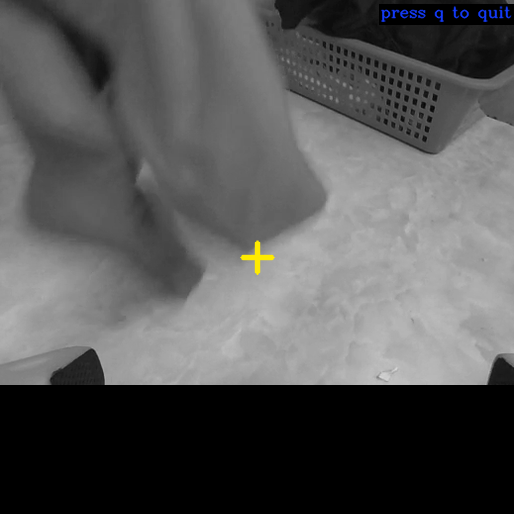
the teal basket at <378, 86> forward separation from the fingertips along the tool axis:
40.1 cm
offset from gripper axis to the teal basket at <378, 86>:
Right by 9.5 cm, up by 2.2 cm
